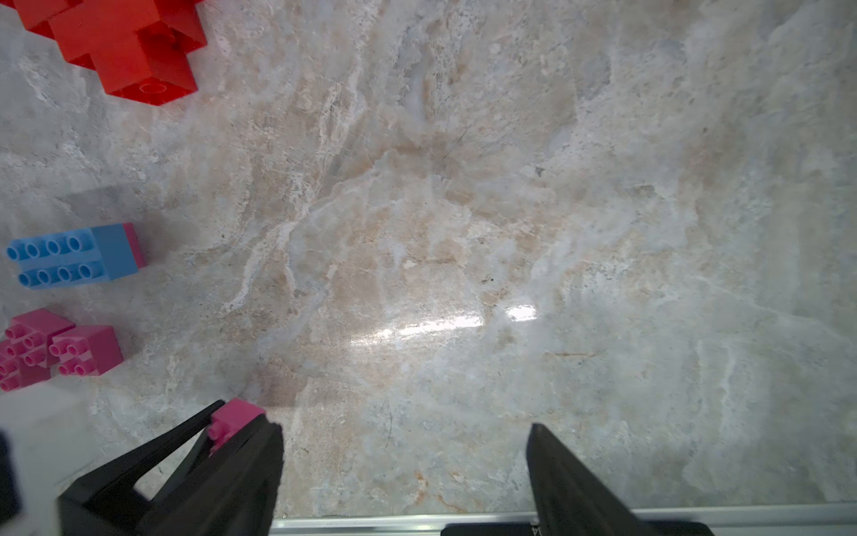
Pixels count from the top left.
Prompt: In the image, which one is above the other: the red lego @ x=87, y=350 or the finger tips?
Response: In the image, the red lego @ x=87, y=350 is above the finger tips.

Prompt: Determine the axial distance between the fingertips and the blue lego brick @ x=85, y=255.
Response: 0.105 meters ahead.

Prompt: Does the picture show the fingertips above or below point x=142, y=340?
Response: In the picture, the fingertips are below point x=142, y=340.

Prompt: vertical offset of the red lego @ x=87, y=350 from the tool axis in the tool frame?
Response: It's 0.069 meters down.

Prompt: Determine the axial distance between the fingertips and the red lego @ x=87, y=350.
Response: 0.116 meters ahead.

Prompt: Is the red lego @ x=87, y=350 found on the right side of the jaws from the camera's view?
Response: No.

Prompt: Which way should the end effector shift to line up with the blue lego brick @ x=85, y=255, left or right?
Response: Left, that's it.

